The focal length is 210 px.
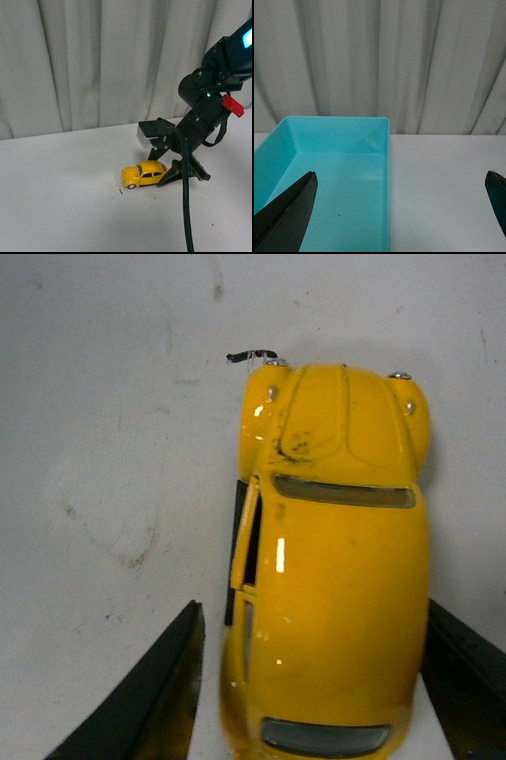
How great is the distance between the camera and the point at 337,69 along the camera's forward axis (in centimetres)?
49.6

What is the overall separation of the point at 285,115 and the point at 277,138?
0.517ft

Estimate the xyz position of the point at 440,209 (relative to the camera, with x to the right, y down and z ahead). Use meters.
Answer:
(0.113, 0.157, 0.390)

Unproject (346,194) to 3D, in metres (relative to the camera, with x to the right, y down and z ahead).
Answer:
(-0.067, 0.136, 0.413)

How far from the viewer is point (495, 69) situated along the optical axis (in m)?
0.51

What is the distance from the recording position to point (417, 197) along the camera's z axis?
0.41m

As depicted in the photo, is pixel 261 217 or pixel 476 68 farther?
pixel 476 68

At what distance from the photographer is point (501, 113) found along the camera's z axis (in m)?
0.57

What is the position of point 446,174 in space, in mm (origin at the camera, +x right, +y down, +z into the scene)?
(150, 110, 471)

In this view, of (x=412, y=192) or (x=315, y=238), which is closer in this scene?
(x=315, y=238)

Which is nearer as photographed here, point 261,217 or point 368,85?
point 261,217

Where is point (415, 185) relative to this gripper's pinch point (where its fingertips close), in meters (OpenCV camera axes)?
(0.065, 0.102, 0.341)

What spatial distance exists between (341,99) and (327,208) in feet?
0.90

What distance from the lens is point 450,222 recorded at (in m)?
0.37

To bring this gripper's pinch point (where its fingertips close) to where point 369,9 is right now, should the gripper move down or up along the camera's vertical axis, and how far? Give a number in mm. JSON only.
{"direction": "up", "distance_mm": 264}

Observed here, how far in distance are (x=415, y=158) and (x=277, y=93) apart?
39.5cm

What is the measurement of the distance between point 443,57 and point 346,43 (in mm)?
218

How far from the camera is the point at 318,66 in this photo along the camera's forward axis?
1.669 feet

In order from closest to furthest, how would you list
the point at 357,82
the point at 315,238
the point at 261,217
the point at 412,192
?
1. the point at 261,217
2. the point at 315,238
3. the point at 412,192
4. the point at 357,82

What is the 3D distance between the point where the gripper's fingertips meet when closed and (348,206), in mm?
323

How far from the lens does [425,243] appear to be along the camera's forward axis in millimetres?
334

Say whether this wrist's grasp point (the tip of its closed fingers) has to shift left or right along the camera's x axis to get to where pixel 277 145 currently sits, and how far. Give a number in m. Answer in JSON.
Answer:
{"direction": "left", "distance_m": 0.226}

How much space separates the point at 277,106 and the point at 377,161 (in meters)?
0.32

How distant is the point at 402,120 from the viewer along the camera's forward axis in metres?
0.59

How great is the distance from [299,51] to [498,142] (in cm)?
56.4

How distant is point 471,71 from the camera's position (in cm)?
49.0

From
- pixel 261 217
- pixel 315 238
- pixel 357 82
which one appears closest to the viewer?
pixel 261 217
